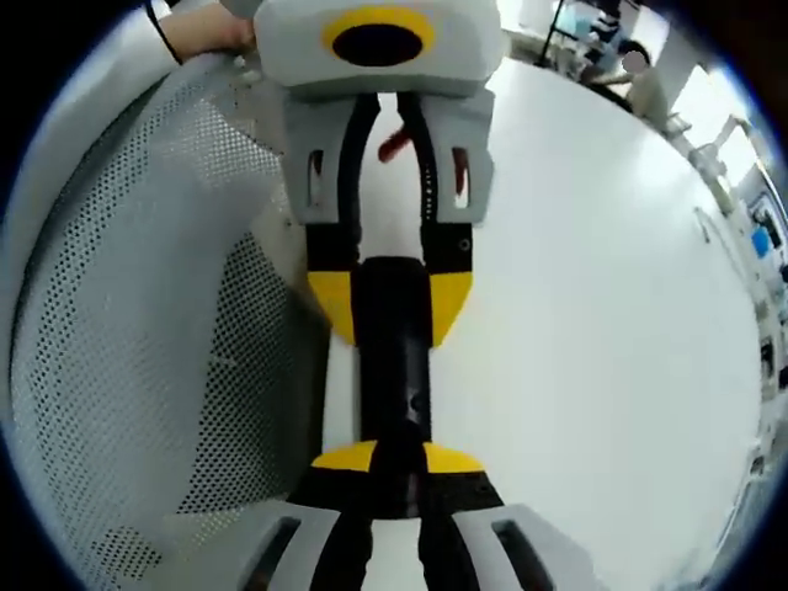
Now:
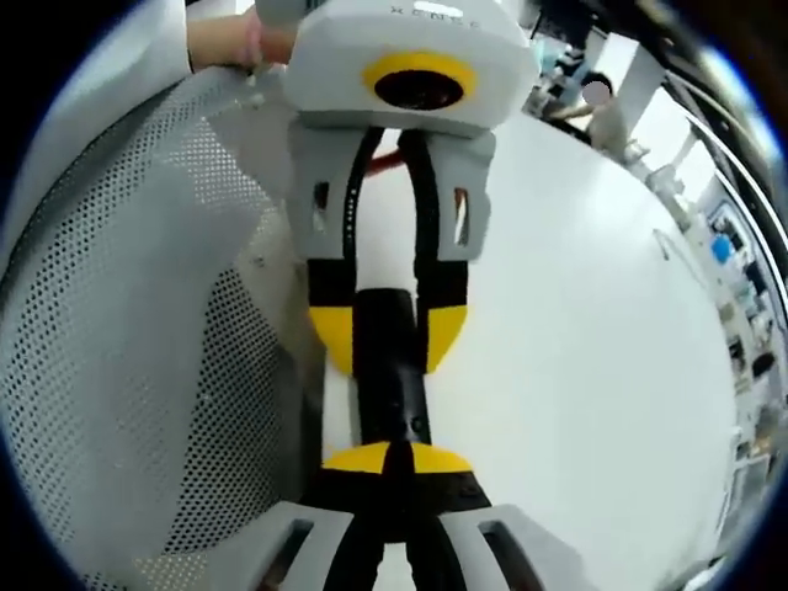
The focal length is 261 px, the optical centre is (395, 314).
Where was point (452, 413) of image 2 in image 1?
[455, 390]
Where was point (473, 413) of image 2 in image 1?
[477, 391]
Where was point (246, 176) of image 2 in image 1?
[260, 149]
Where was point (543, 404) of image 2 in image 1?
[554, 389]
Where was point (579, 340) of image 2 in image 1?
[601, 323]
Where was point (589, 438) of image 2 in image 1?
[599, 431]
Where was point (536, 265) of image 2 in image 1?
[561, 238]
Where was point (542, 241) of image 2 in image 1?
[570, 213]
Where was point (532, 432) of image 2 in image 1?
[539, 418]
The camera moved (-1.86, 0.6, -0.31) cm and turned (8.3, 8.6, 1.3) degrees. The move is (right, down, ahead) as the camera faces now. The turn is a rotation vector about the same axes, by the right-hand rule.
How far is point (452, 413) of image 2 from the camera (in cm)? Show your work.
Match in image 1: (455, 390)
Lens distortion: small
Without the rotation = (455, 390) rotated by (-8.3, -8.6, -1.3) degrees = (419, 430)
Shift in x = 419 - 452 = -33 px
Pixels from centre = 419 - 395 = 24 px
Depth = (focal length · move right - pixels from centre · move ahead) / shift = (261 · (-1.86) - 24 · (-0.31)) / (-33) = (-485.46 - (-7.44)) / (-33) = -478.02 / (-33) = 14.5 cm
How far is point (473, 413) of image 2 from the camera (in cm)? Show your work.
Match in image 1: (477, 391)
Lens distortion: too large to triangulate
Depth ≈ 14.5 cm
